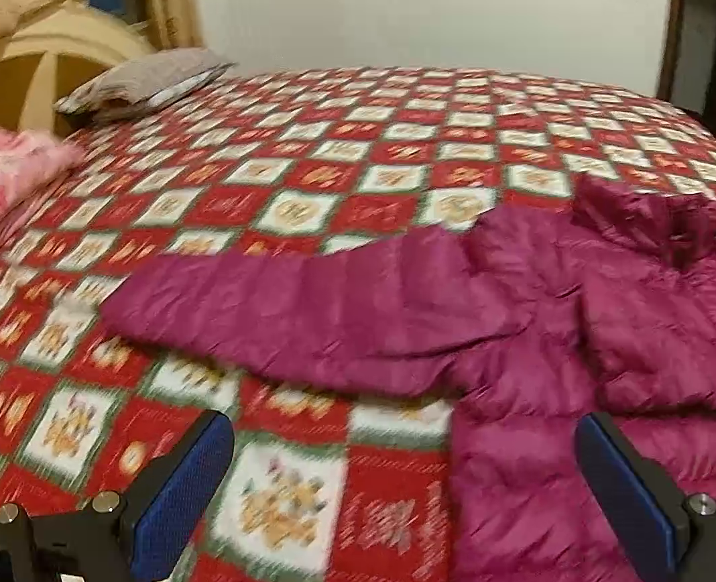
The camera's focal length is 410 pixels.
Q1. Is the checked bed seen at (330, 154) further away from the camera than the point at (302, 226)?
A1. Yep

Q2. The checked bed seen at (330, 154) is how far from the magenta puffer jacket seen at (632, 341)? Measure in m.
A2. 0.479 metres

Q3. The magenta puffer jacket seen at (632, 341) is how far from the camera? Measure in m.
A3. 0.240 metres

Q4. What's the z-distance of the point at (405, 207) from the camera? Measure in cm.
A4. 44.6 centimetres

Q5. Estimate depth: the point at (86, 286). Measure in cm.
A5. 38.6 centimetres

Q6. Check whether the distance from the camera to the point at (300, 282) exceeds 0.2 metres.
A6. Yep

